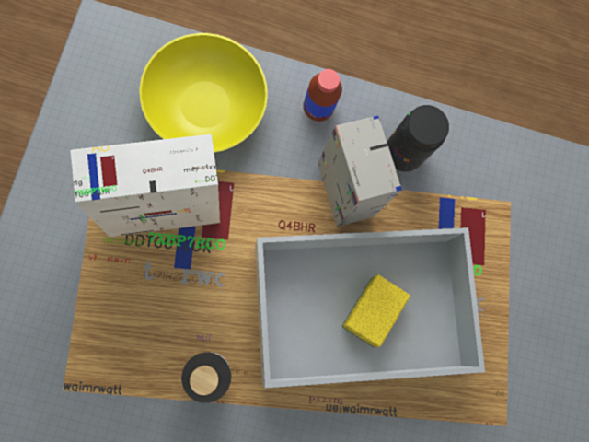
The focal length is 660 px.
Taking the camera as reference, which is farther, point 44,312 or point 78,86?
point 78,86

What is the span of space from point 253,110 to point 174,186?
282 millimetres

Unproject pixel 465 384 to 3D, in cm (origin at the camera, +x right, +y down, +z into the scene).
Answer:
(25.0, 24.0, 96.4)

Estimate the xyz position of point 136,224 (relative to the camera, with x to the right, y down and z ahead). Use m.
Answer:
(-0.215, 0.004, 0.895)

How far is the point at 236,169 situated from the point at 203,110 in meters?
0.104

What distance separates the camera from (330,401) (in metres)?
0.940

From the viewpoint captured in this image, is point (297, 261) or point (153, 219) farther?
point (297, 261)

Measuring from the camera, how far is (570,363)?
0.987 m

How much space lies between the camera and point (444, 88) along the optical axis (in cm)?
206.8

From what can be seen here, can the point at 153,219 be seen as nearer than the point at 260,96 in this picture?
Yes

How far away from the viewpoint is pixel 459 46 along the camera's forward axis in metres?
2.102

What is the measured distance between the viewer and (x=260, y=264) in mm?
893

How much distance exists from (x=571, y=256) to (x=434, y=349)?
26.5cm

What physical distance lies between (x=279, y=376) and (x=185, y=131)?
0.387 m

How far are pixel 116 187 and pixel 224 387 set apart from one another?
0.870 ft

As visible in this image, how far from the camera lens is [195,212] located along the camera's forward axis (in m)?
0.878

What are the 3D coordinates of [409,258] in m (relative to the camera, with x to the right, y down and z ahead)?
(0.173, 0.056, 0.990)

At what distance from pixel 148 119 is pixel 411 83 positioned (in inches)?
50.90

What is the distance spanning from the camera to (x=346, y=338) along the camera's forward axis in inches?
37.67

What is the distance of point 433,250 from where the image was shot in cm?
99.6

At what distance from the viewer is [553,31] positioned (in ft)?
7.046
